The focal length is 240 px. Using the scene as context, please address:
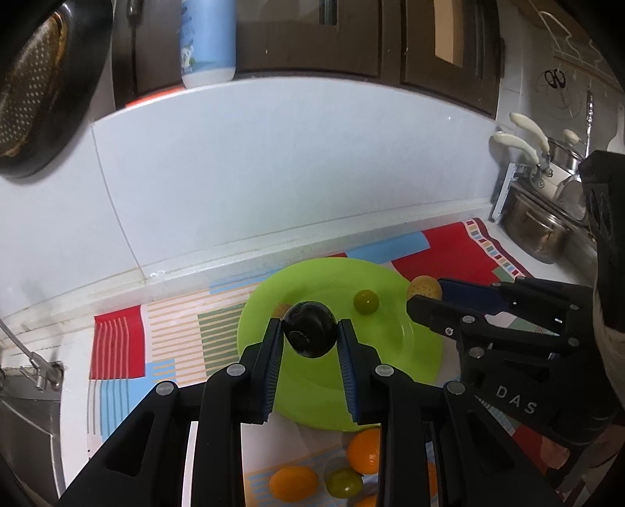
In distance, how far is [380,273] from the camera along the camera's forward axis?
305 mm

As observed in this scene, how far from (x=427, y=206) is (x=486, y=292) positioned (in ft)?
1.002

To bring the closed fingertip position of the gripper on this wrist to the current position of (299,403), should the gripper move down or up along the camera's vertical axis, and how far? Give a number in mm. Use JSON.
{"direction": "down", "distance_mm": 86}

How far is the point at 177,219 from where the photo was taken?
0.238 m

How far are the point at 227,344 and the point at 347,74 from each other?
1.267 ft

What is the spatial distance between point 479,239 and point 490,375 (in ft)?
1.475

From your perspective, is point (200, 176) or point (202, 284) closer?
point (200, 176)

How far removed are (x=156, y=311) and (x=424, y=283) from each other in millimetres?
296

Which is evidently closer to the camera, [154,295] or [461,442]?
[461,442]

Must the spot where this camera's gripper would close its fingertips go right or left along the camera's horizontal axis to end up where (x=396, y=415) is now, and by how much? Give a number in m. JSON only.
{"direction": "right", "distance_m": 0.025}

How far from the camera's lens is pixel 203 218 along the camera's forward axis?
0.826 ft

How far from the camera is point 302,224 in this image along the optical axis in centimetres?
31.2

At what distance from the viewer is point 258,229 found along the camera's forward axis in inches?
11.44

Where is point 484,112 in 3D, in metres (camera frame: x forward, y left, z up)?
(0.370, -0.417, 0.366)

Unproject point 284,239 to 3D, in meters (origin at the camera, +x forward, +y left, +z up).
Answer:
(0.311, 0.032, 0.034)

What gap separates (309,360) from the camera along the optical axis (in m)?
0.227

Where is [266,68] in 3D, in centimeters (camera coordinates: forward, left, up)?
(22.0, 5.4, 24.5)

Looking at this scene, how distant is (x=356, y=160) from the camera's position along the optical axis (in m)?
0.281

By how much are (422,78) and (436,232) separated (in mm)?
285

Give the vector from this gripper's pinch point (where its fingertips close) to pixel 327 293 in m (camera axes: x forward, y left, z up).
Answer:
(0.163, -0.023, 0.000)

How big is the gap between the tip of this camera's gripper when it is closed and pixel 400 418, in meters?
0.082

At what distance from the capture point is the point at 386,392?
0.069 metres

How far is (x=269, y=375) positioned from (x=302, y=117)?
0.244m

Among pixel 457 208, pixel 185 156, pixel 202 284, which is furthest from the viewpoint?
pixel 457 208

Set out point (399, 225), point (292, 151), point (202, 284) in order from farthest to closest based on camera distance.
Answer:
point (399, 225)
point (202, 284)
point (292, 151)

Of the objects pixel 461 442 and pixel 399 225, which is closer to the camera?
pixel 461 442

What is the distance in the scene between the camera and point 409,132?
277mm
